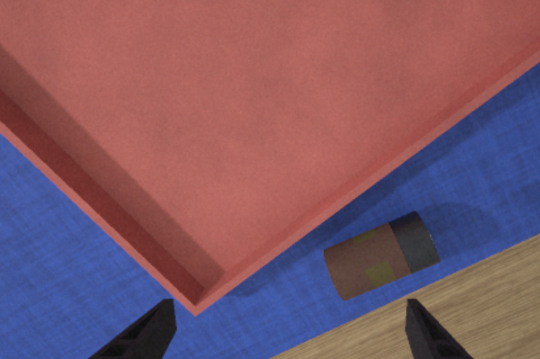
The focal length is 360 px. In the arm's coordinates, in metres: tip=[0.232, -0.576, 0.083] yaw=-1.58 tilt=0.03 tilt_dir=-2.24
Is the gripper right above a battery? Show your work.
Battery: pixel (381, 256)
Spot straight below the gripper: (300, 200)
Error right in the image ~ 0.045 m
Error up in the image ~ -0.024 m
Image right, in the arm's axes = (cos(yaw), sin(yaw)) = (cos(-1.58), sin(-1.58)) = (-0.009, -1.000)
Image up, in the arm's axes = (-sin(yaw), cos(yaw)) = (1.000, -0.009)
Move = error right * image right + error up * image up = 0.045 * (-0.009, -1.000) + (-0.024) * (1.000, -0.009) = (-0.024, -0.045) m
Target = tip + move = (0.232, -0.576) + (-0.024, -0.045) = (0.208, -0.621) m
Length of the move = sqrt((-0.024)**2 + (-0.045)**2) = 0.051 m
Lined up (within 0.02 m)? 0.051 >= 0.02, so no
